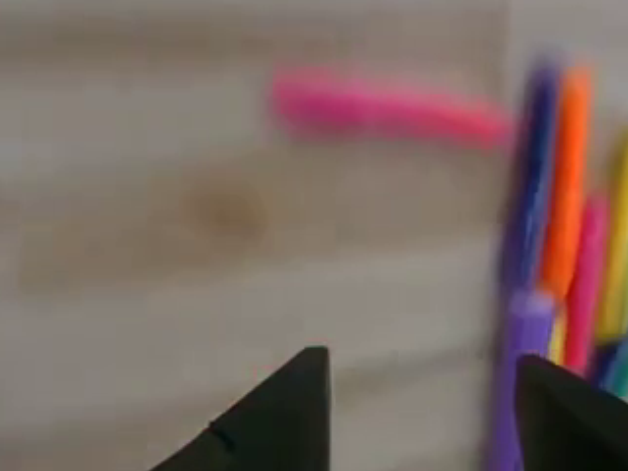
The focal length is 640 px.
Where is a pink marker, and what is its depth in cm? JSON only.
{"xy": [377, 106], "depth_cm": 20.5}
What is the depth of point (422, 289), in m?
0.237
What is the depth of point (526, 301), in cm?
23.9
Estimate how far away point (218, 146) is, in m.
0.199
